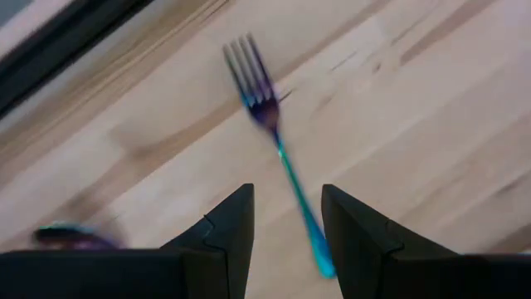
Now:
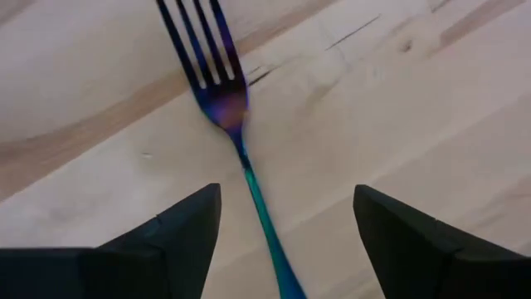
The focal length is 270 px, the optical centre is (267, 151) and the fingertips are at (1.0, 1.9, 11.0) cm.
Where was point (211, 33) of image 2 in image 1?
[255, 71]
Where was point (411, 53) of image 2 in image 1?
[379, 72]
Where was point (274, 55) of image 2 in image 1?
[294, 81]
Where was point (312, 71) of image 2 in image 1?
[318, 89]
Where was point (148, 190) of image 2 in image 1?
[219, 173]
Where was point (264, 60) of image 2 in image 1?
[287, 85]
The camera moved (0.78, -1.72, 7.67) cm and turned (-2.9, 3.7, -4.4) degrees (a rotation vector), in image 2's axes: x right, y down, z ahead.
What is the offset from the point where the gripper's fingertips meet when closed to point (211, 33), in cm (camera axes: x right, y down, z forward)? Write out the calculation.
In image 1: (255, 71)
Lens distortion: small
With the camera's turn undone = (255, 71) rotated by (2.9, -3.7, 4.4) degrees = (244, 54)
Parallax in x = 244 - 211 = 33 px
Pixels from centre = 244 - 267 = -23 px
Depth = (focal length * move right - pixels from centre * move ahead) / parallax = (270 * 0.78 - (-23) * 7.67) / 33 = (210.6 - (-176.41)) / 33 = 387.01 / 33 = 11.7 cm
Right of the camera = (x - centre x) * depth / focal length = (211 - 267) * 11.7 / 270 = -2.4 cm
Down from the camera = (y - centre y) * depth / focal length = (33 - 151) * 11.7 / 270 = -5.1 cm
From the fingertips = (right, down, depth) - fingertips = (-2.4, -5.1, 11.7) - (1.0, 1.9, 11.0) = (-3.4, -7.0, 0.7) cm
Would the fingertips close on that exact spot? no
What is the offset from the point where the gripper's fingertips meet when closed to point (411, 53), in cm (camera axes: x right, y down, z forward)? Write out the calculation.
In image 1: (379, 72)
Lens distortion: small
With the camera's turn undone = (379, 72) rotated by (2.9, -3.7, 4.4) degrees = (367, 67)
Parallax in x = 367 - 411 = -44 px
Pixels from centre = 367 - 267 = 100 px
Depth = (focal length * move right - pixels from centre * move ahead) / parallax = (270 * 0.78 - 100 * 7.67) / (-44) = (210.6 - 767) / (-44) = -556.4 / (-44) = 12.6 cm
Right of the camera = (x - centre x) * depth / focal length = (411 - 267) * 12.6 / 270 = 6.7 cm
Down from the camera = (y - centre y) * depth / focal length = (53 - 151) * 12.6 / 270 = -4.6 cm
From the fingertips = (right, down, depth) - fingertips = (6.7, -4.6, 12.6) - (1.0, 1.9, 11.0) = (5.7, -6.5, 1.6) cm
Would the fingertips close on that exact spot? no
